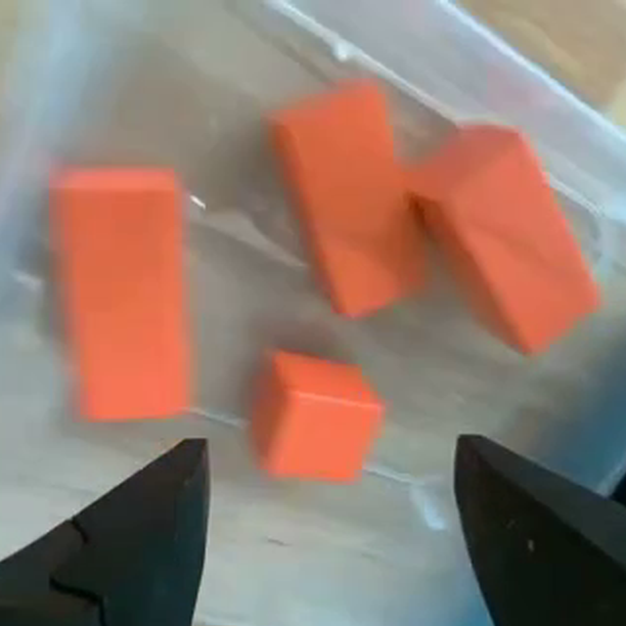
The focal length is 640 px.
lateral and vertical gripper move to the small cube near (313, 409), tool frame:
left: 1 mm / down: 24 mm
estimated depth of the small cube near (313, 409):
184 mm
